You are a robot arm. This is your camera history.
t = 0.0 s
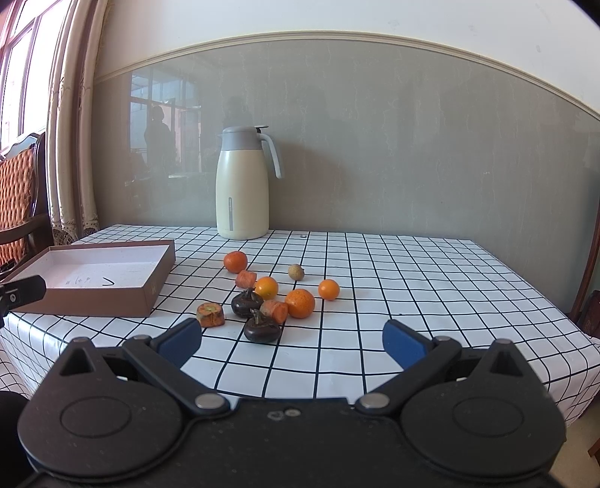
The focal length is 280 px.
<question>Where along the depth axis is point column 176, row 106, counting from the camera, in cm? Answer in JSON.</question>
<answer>{"result_cm": 71.6}</answer>
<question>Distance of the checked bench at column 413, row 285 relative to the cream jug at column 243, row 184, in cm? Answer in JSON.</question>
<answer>{"result_cm": 43.3}</answer>
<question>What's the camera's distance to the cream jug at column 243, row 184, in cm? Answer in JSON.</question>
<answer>{"result_cm": 63.6}</answer>
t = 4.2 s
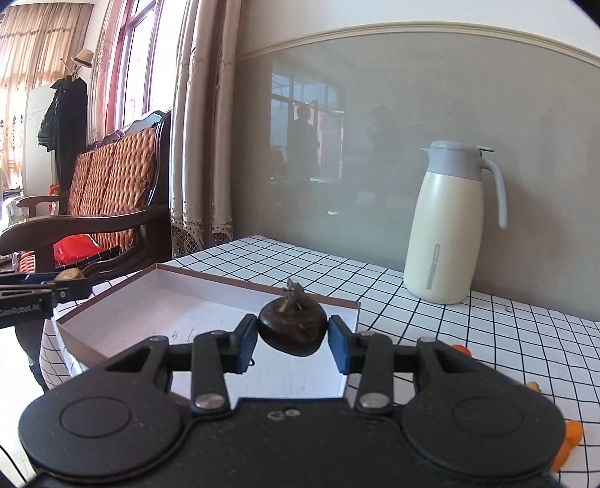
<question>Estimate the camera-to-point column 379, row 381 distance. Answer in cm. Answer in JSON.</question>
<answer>{"result_cm": 6.5}</answer>
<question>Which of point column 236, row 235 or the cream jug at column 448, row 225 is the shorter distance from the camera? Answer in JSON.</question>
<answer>{"result": "cream jug at column 448, row 225"}</answer>
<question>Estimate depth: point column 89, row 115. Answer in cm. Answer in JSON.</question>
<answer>{"result_cm": 154.2}</answer>
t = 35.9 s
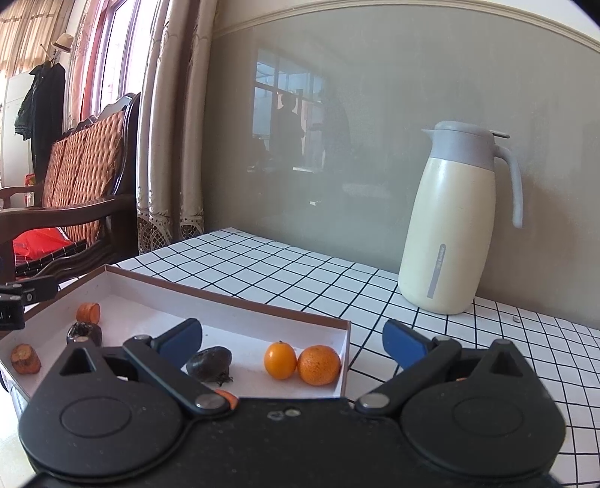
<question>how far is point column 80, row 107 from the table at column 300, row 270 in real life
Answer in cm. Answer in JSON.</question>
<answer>{"result_cm": 197.8}</answer>
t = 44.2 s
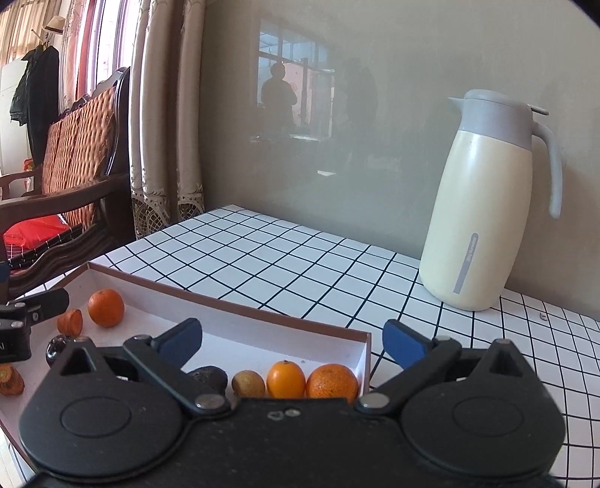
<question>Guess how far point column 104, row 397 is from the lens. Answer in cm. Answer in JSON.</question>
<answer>{"result_cm": 4.8}</answer>
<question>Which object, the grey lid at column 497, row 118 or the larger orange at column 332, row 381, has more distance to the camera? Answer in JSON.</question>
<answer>{"result": "grey lid"}</answer>
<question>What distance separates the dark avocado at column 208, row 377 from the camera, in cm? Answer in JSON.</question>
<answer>{"result_cm": 18.8}</answer>
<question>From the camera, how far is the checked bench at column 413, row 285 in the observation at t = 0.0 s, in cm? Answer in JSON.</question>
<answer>{"result_cm": 45.6}</answer>
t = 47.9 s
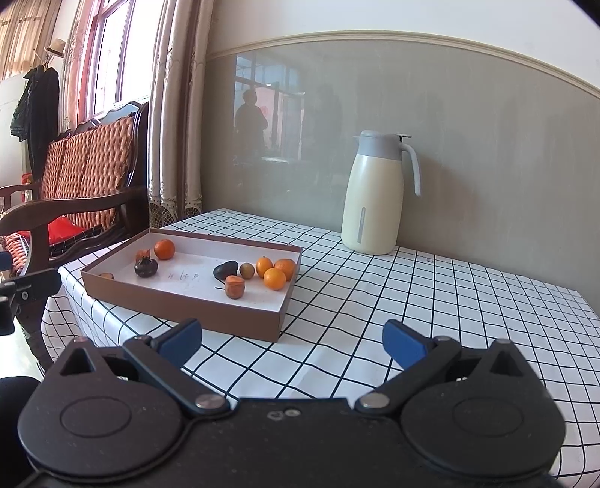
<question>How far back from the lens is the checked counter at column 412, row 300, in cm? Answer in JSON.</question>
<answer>{"result_cm": 44.8}</answer>
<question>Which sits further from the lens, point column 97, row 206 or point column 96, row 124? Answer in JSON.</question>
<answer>{"result": "point column 96, row 124"}</answer>
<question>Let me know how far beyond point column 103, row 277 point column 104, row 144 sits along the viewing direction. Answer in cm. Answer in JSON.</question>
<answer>{"result_cm": 63.3}</answer>
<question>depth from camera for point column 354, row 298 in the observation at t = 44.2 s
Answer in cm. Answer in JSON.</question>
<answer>{"result_cm": 34.1}</answer>
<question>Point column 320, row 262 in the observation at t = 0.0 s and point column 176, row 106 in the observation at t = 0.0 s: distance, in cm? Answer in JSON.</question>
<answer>{"result_cm": 64.8}</answer>
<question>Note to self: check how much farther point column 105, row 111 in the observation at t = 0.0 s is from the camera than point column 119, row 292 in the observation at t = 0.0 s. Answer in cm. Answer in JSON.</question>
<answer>{"result_cm": 41.2}</answer>
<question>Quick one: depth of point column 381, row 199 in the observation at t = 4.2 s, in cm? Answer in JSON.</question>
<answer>{"result_cm": 59.4}</answer>
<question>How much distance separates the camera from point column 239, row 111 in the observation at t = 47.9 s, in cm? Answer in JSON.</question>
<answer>{"result_cm": 81.2}</answer>
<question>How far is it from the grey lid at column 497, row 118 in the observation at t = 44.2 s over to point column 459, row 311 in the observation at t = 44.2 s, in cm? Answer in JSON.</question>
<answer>{"result_cm": 24.6}</answer>
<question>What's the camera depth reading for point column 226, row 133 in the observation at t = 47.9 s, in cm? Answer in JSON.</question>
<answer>{"result_cm": 85.5}</answer>
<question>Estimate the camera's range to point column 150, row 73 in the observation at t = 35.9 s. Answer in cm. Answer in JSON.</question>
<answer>{"result_cm": 54.9}</answer>
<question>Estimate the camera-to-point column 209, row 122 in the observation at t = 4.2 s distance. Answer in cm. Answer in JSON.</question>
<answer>{"result_cm": 71.3}</answer>
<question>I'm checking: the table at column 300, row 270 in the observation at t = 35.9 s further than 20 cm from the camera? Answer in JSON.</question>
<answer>{"result": true}</answer>
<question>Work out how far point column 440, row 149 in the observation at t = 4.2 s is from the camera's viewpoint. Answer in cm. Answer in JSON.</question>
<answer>{"result_cm": 39.5}</answer>
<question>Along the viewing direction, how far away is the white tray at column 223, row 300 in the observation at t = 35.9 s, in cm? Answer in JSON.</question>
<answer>{"result_cm": 29.9}</answer>
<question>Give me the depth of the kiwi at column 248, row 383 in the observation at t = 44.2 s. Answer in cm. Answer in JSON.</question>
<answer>{"result_cm": 18.7}</answer>
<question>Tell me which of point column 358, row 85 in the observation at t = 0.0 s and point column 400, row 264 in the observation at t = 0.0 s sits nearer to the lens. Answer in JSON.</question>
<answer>{"result": "point column 400, row 264 in the observation at t = 0.0 s"}</answer>
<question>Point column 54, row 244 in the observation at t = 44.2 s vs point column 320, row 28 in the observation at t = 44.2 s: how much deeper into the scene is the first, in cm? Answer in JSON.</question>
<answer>{"result_cm": 22.8}</answer>
